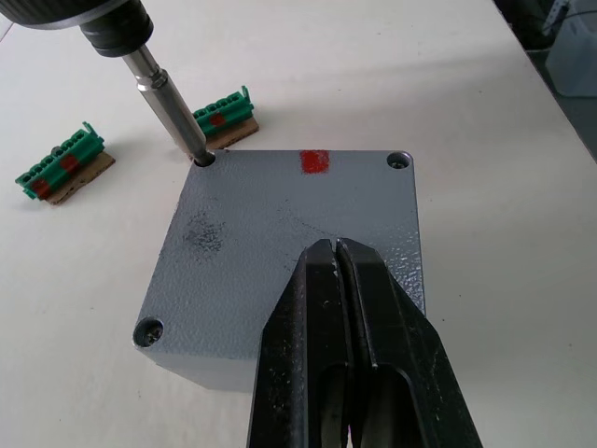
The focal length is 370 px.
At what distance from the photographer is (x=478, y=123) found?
0.667ft

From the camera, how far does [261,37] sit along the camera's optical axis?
0.27 metres

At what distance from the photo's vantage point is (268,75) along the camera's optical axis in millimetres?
242

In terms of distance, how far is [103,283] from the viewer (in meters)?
0.17

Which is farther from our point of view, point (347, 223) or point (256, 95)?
point (256, 95)

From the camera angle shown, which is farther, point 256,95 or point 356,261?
point 256,95

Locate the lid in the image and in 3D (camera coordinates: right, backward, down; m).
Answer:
(289, 238), at (-0.003, -0.108, 0.005)

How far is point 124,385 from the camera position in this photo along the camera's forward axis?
0.475 feet

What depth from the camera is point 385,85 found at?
0.23m

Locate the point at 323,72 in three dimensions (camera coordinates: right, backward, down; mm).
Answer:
(16, -238, -98)

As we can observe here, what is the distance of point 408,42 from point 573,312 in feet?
0.63

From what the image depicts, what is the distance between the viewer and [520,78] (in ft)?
0.72

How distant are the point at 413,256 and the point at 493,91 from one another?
169mm

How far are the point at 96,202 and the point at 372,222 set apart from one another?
0.16m

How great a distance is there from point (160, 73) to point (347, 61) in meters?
0.17

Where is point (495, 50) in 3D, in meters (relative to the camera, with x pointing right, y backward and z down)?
(0.128, -0.235, -0.111)

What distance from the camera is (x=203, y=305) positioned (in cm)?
10.0

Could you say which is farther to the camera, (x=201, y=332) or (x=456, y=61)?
(x=456, y=61)
